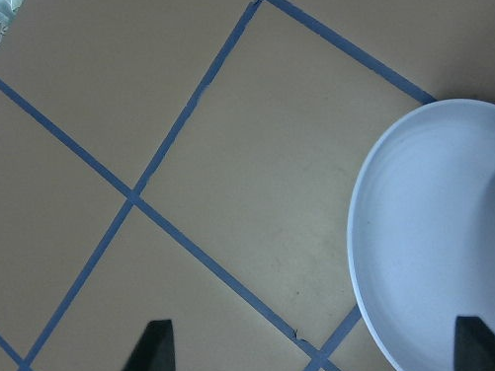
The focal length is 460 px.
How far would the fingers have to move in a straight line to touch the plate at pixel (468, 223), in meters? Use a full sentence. The straight-line distance between the gripper tips and the plate at pixel (468, 223) is 0.229 m.
